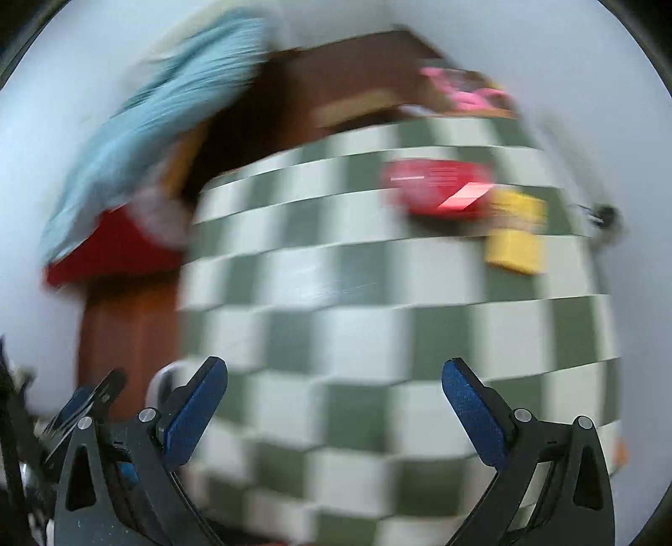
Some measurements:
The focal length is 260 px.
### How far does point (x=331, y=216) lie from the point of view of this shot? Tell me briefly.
In this image, the depth of point (x=331, y=216) is roughly 325 millimetres.

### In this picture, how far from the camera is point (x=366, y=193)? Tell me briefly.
The range from the camera to point (x=366, y=193) is 321 millimetres.

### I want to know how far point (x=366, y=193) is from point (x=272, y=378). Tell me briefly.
Point (x=366, y=193) and point (x=272, y=378) are 255 millimetres apart.

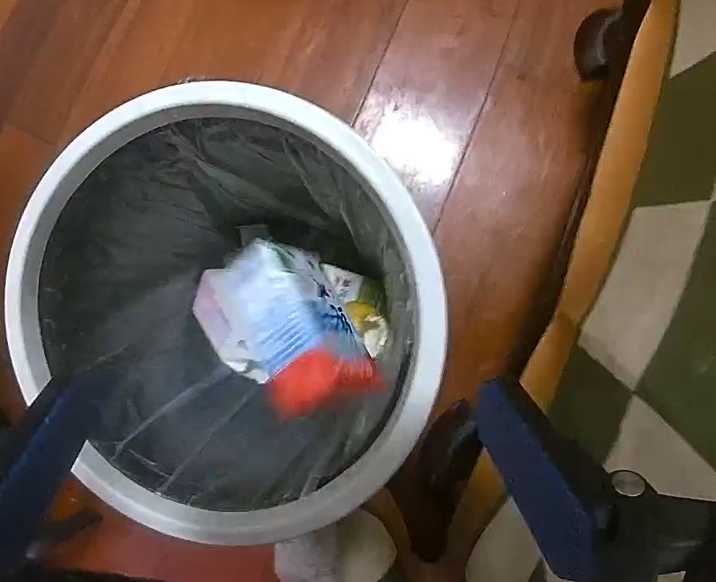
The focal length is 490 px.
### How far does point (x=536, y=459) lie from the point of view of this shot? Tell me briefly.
In this image, the depth of point (x=536, y=459) is roughly 92 millimetres.

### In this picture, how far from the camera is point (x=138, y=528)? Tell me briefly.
The range from the camera to point (x=138, y=528) is 540 millimetres.

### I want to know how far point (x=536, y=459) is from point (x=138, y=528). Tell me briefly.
Point (x=536, y=459) and point (x=138, y=528) are 610 millimetres apart.

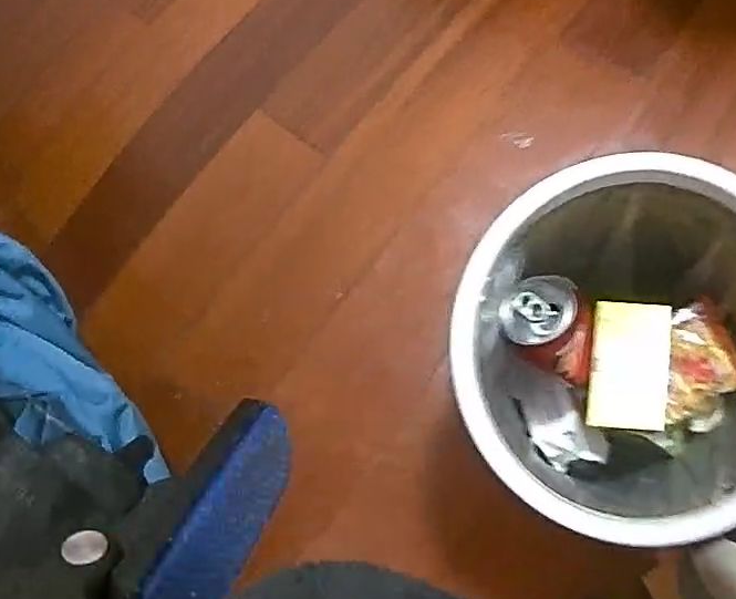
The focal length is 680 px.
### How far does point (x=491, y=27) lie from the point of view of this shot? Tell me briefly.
In this image, the depth of point (x=491, y=27) is roughly 779 millimetres.

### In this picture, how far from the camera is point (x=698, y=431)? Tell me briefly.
The range from the camera to point (x=698, y=431) is 517 millimetres.

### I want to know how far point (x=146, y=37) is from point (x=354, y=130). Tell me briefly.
Point (x=146, y=37) and point (x=354, y=130) are 367 millimetres apart.

